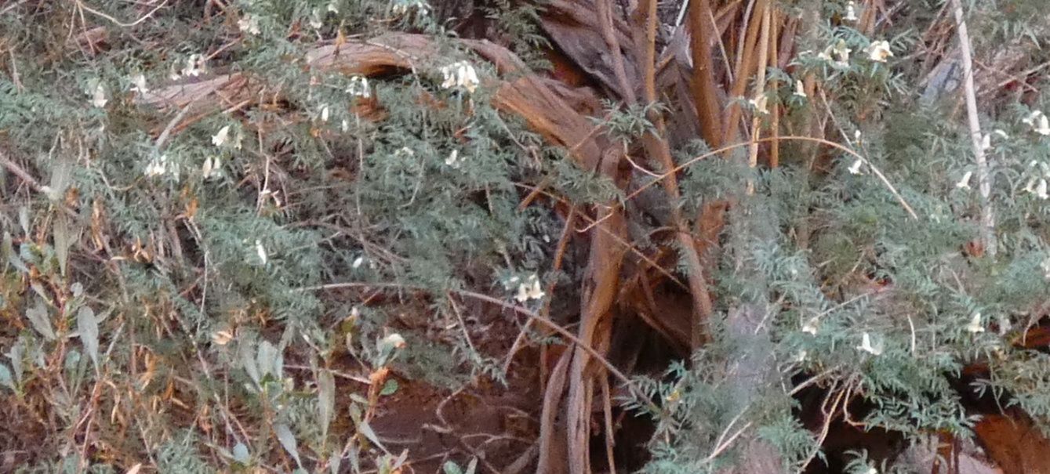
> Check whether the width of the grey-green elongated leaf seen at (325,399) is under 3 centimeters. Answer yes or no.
yes
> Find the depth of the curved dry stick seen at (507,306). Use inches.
It's roughly 88.4 inches from the lens.
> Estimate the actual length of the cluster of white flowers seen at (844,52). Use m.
I'd guess 0.093 meters.
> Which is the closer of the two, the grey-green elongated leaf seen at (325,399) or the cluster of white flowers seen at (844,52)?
The nearer one is the grey-green elongated leaf.
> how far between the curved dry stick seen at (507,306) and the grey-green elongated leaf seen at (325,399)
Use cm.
They're about 69.0 centimeters apart.
